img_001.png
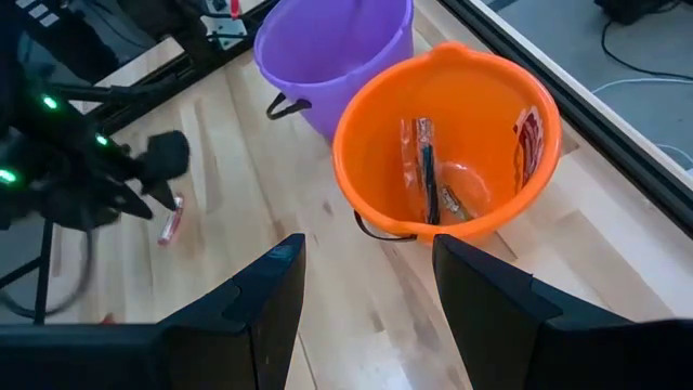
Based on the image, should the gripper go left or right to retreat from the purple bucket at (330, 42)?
right
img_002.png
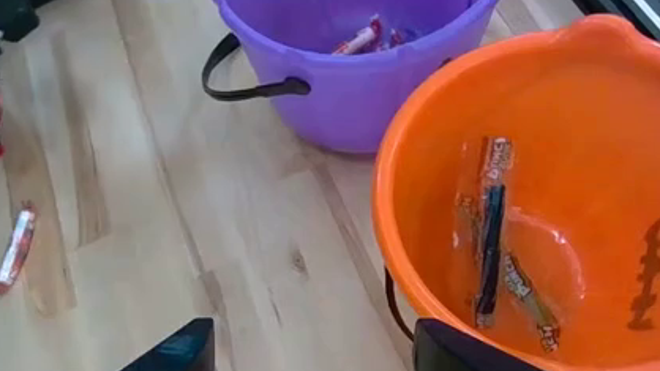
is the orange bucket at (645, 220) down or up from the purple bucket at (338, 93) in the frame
down
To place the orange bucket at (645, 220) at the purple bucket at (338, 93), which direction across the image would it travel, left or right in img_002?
left
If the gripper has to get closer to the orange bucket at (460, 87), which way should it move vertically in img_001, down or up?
up
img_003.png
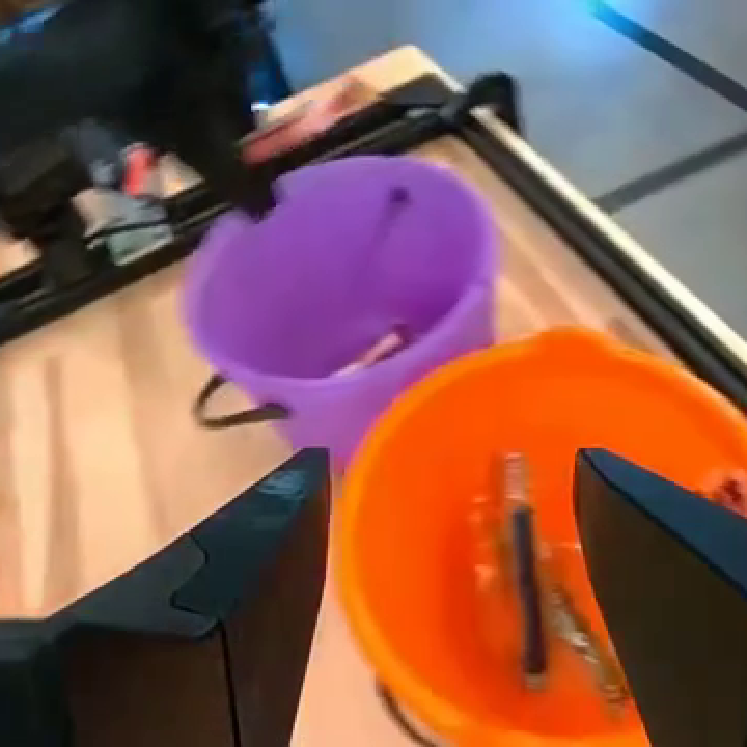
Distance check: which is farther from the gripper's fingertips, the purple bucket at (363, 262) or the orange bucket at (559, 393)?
the purple bucket
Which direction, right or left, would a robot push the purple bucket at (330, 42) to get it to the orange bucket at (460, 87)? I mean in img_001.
right
